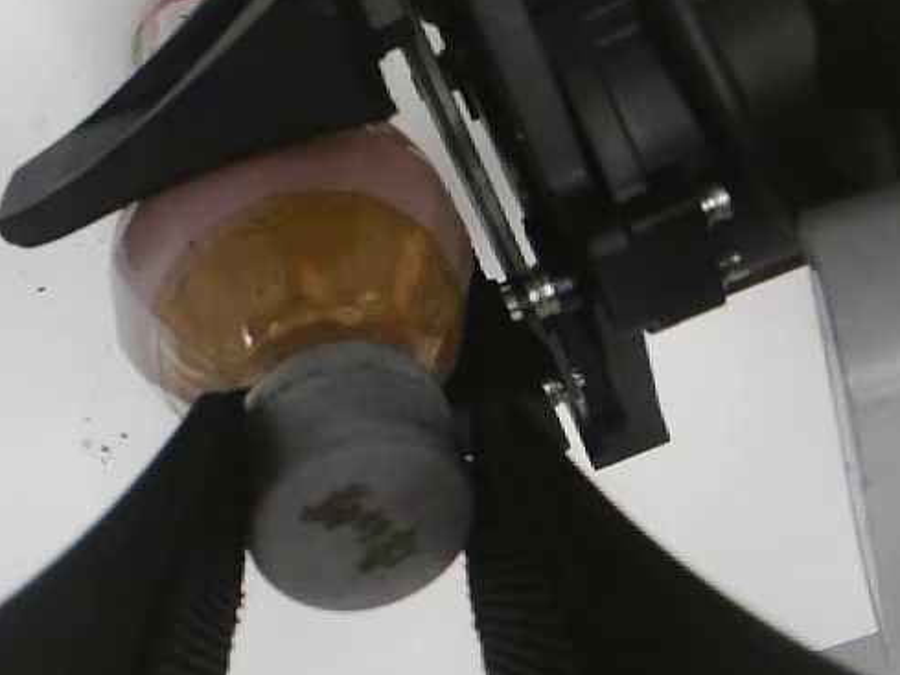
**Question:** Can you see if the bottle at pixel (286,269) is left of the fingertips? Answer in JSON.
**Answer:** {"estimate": true}

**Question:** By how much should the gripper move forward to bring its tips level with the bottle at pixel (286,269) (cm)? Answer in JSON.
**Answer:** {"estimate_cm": 1.9}

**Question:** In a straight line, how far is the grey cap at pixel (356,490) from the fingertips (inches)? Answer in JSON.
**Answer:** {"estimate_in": 0.8}

